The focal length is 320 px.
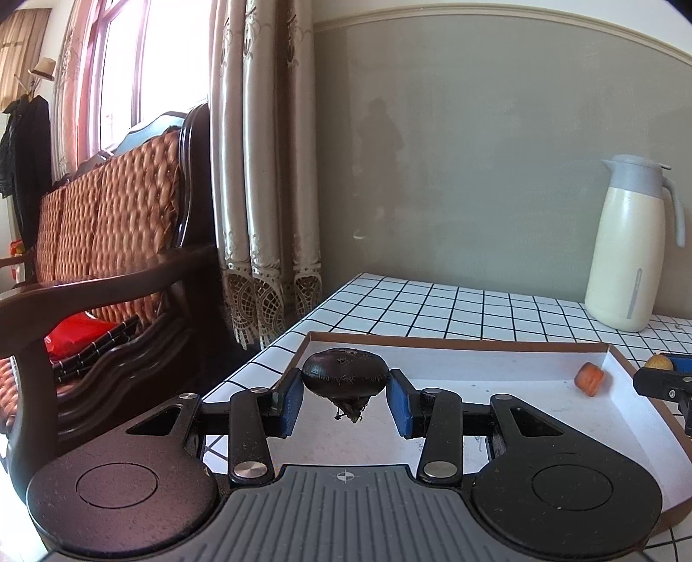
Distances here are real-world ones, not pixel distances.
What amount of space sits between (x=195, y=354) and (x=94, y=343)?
9.40 inches

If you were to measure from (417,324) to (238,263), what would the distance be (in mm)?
357

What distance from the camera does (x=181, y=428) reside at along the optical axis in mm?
73

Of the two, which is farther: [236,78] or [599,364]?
[236,78]

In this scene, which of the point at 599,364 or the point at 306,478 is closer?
the point at 306,478

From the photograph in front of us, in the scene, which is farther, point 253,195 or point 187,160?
point 187,160

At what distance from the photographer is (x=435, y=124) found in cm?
51.7

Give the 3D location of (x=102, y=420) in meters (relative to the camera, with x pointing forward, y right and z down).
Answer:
(0.435, -0.444, 0.222)

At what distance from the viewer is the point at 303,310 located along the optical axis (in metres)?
0.651

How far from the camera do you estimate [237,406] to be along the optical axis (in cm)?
9.0

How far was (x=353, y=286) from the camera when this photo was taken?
575 millimetres

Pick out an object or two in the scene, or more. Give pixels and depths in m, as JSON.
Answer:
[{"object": "shallow white tray", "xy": [510, 371], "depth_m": 0.291}]

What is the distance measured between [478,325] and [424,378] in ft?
0.539

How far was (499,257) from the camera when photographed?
0.549m

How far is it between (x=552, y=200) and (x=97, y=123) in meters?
2.007

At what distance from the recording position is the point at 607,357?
257 millimetres

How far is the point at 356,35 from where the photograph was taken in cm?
50.3

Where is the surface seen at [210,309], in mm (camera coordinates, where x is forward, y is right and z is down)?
(671, -299, 24)
